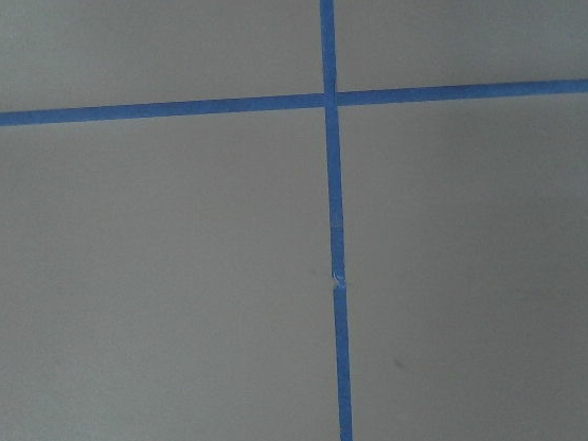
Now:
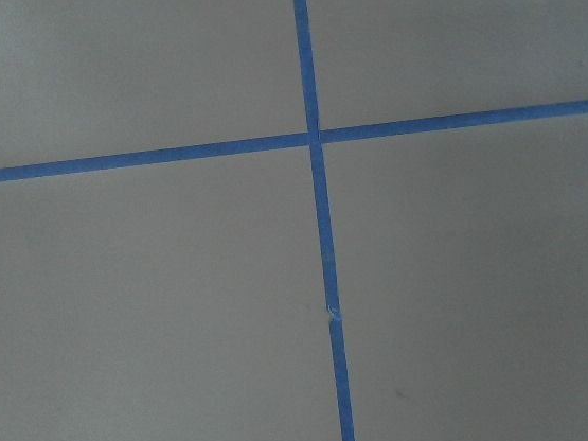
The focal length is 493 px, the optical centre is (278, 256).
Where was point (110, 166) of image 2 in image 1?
[118, 117]
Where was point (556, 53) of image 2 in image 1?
[584, 27]
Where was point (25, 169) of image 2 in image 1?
[30, 114]
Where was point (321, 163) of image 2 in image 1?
[335, 127]
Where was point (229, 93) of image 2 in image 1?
[245, 48]
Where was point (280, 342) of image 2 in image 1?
[282, 307]
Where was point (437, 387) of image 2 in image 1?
[436, 359]
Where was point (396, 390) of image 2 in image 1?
[396, 360]
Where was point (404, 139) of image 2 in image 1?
[422, 106]
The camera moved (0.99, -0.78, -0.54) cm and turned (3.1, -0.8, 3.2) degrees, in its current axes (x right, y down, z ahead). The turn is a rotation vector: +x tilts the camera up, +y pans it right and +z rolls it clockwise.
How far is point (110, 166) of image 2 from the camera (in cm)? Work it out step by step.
Same point in image 1: (118, 117)
Lens distortion: small
Corrected for the turn = (118, 117) rotated by (-3.1, 0.8, -3.2) degrees = (121, 155)
Shift in x = 121 − 110 = 11 px
Pixels from centre = 121 − 278 = -157 px
Depth = (focal length × move right − pixels from centre × move ahead) / shift = (493 × 0.99 − (-157) × (-0.54)) / 11 = (488.07 − 84.78) / 11 = 403.29 / 11 = 36.7 cm
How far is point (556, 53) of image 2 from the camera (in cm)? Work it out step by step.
Same point in image 1: (584, 27)
Lens distortion: small
Corrected for the turn = (584, 27) rotated by (-3.1, 0.8, -3.2) degrees = (574, 40)
Shift in x = 574 − 556 = 18 px
Pixels from centre = 574 − 278 = 296 px
Depth = (focal length × move right − pixels from centre × move ahead) / shift = (493 × 0.99 − 296 × (-0.54)) / 18 = (488.07 − (-159.84)) / 18 = 647.91 / 18 = 36.0 cm
